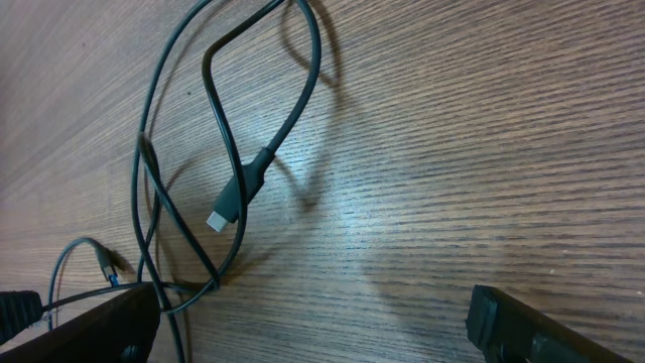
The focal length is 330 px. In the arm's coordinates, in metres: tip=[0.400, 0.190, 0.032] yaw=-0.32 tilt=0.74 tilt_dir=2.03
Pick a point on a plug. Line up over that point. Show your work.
Plug: pixel (225, 215)
Where the gripper would land: (378, 274)
Error right in the image: about -0.064 m
Error up in the image: about 0.023 m
Image right, in the arm's axes = (cos(yaw), sin(yaw)) = (cos(-0.32), sin(-0.32)) = (0.949, -0.315)
Image up, in the arm's axes = (-sin(yaw), cos(yaw)) = (0.315, 0.949)
Move = error right * image right + error up * image up = -0.064 * (0.949, -0.315) + 0.023 * (0.315, 0.949) = (-0.053, 0.042) m
Goal = tip + move = (0.400, 0.190) + (-0.053, 0.042) = (0.347, 0.232) m
Distance to move = sqrt((-0.053)^2 + 0.042^2) = 0.068 m
Already lined up (within 0.02 m)? 0.068 >= 0.02, so no
